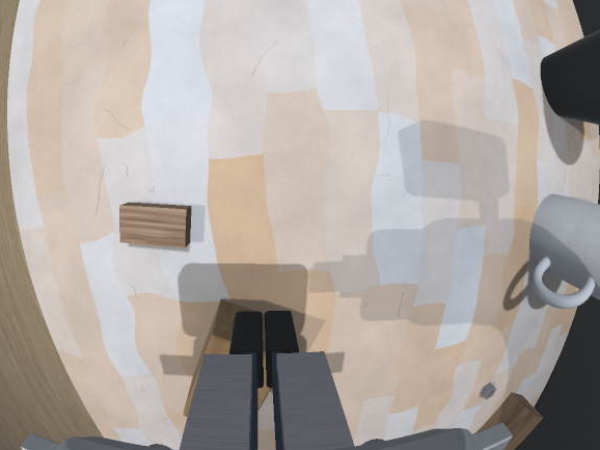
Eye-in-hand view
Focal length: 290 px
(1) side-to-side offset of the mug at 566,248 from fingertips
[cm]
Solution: 22.7 centimetres to the right.
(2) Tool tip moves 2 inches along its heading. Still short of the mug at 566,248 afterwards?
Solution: No.
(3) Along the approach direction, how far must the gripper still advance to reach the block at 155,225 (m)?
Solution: 0.048 metres.
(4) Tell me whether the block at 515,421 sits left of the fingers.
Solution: No.
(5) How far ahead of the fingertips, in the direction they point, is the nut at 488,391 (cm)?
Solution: 5.7 centimetres.
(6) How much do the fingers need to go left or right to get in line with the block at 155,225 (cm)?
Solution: 5.9 centimetres to the left.
